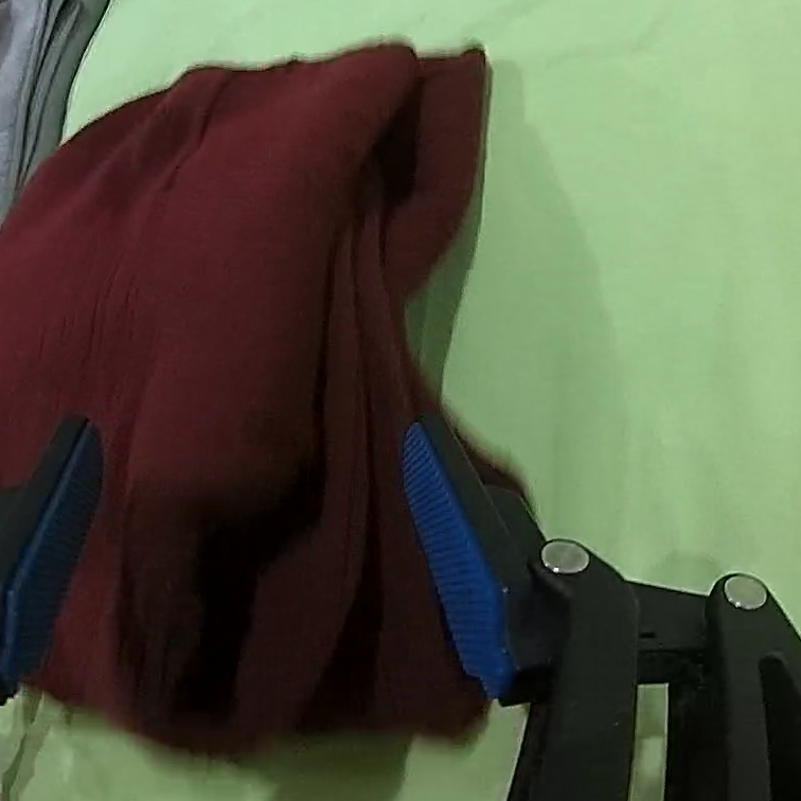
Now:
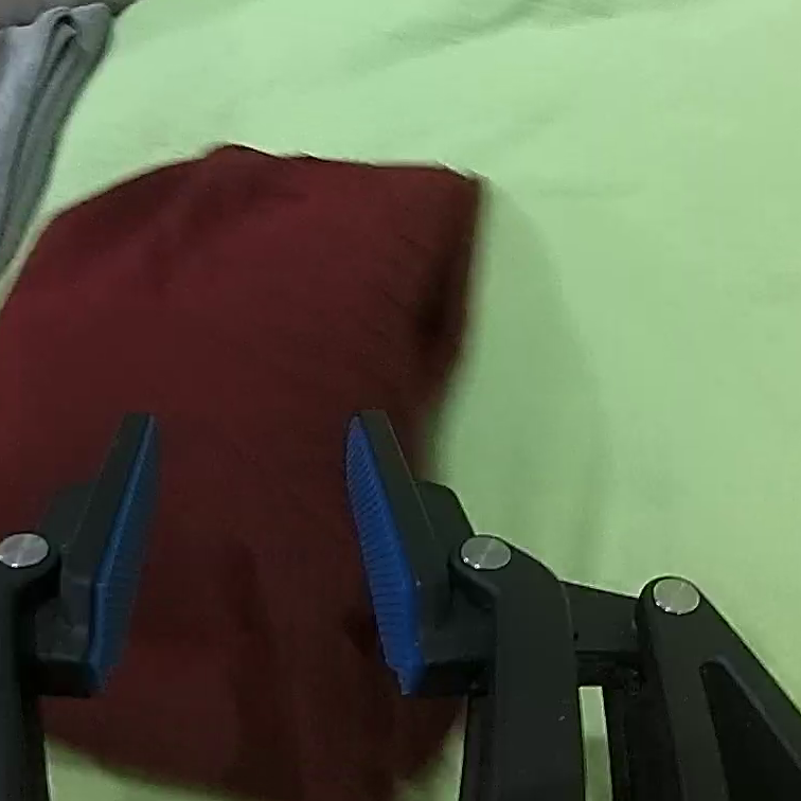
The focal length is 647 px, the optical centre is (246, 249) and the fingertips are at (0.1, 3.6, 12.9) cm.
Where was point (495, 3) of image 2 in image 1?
out of view
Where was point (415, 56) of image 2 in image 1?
out of view
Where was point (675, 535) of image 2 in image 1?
[692, 444]
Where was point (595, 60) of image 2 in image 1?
out of view
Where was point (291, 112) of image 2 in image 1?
[287, 28]
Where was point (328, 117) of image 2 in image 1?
[323, 24]
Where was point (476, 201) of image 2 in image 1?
[483, 79]
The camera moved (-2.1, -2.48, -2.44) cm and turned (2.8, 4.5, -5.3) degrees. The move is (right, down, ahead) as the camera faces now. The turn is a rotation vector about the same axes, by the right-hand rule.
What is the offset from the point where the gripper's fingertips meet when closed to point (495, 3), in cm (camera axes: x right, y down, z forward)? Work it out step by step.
Match in image 1: out of view, so can't triangulate
Estimated depth ≈ 30.0 cm
Right of the camera ≈ 12.9 cm
Down from the camera ≈ -12.8 cm
Offset = (right, down, depth) − fingertips = (12.9, -12.8, 30.0) − (0.1, 3.6, 12.9) = (12.8, -16.4, 17.1) cm
Between the fingers? no
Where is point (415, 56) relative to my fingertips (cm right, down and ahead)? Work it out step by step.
Match in image 1: out of view, so can't triangulate
Estimated depth ≈ 32.7 cm
Right of the camera ≈ 9.0 cm
Down from the camera ≈ -10.3 cm
Offset = (right, down, depth) − fingertips = (9.0, -10.3, 32.7) − (0.1, 3.6, 12.9) = (8.9, -13.9, 19.8) cm
Between the fingers? no
